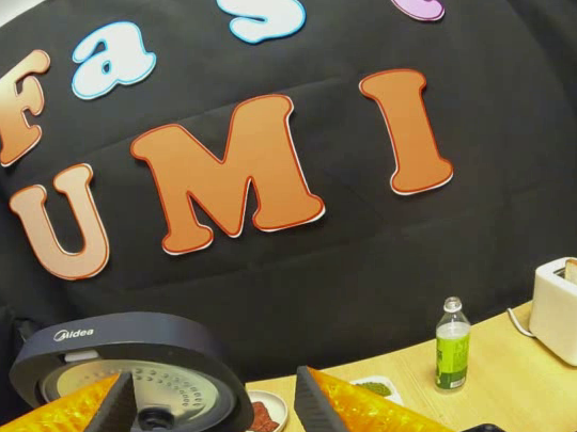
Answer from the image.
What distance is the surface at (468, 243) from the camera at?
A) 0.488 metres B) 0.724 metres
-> B
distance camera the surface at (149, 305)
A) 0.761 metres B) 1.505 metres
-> A
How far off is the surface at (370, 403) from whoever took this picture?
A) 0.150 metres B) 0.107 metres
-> B
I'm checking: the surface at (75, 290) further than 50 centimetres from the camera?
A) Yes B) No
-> A
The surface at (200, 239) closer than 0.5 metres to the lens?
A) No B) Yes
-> A
